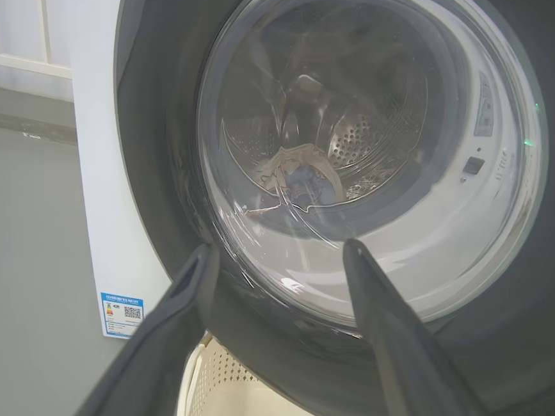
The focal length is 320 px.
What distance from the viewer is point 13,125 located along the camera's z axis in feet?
3.393

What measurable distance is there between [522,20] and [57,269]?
0.866m

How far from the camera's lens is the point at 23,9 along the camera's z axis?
2.941 ft

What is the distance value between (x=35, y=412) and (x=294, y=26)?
62.9 centimetres

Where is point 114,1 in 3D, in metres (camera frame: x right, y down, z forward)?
(-0.159, -0.201, 0.293)

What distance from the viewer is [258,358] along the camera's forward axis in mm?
323

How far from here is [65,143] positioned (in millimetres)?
1082

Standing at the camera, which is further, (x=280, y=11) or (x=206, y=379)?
(x=206, y=379)

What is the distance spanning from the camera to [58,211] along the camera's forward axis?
818 millimetres

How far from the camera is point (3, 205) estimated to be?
0.803 meters

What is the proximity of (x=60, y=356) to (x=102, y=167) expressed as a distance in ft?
1.190

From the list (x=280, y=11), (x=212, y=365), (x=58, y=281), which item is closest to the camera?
(x=280, y=11)

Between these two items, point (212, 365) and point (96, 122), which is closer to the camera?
point (96, 122)

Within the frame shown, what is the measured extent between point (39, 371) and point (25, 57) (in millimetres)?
986

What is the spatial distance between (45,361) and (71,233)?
333 millimetres

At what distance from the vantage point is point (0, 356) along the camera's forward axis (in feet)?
1.681

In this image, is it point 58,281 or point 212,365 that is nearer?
point 212,365

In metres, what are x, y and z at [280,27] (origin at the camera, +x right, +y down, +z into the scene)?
(0.003, -0.192, 0.322)

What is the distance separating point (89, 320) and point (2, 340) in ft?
0.434

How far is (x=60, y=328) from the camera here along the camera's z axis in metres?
0.574

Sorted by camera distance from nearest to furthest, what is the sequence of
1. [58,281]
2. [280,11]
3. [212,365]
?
[280,11] < [212,365] < [58,281]

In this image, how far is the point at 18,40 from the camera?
0.948 meters

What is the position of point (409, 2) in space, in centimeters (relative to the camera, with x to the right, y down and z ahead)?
(13.3, -20.7, 29.6)
